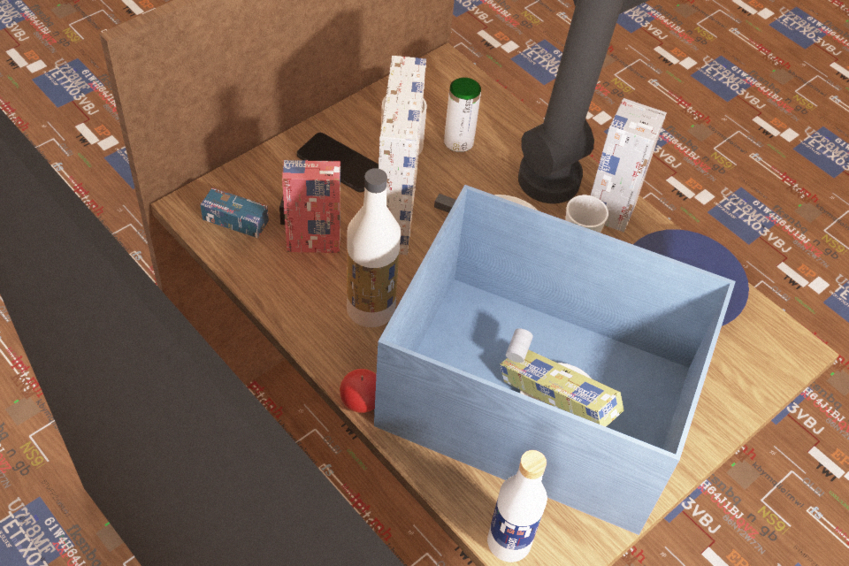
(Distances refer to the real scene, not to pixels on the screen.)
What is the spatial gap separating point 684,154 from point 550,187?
1.243 meters

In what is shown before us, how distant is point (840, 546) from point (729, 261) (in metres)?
0.866

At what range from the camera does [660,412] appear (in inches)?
62.45

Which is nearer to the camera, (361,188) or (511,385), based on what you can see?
(511,385)

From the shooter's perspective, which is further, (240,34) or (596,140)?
(596,140)

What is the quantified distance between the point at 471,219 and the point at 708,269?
17.17 inches

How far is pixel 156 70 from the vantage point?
1590mm

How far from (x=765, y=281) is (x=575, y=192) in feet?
3.433

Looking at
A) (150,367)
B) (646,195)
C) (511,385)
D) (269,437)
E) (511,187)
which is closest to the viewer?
(269,437)

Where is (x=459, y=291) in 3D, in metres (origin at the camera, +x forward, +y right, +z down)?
(1.697, 0.055, 0.013)

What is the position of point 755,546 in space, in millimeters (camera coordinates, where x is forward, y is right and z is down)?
(2245, 694, 551)

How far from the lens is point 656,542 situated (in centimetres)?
223.6

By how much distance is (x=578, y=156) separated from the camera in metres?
1.765

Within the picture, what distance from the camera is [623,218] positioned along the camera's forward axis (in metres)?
1.771

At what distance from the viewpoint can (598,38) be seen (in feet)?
5.072

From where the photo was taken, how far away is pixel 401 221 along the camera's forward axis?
167.2 cm

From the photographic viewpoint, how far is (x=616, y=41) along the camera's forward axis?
318.7 cm
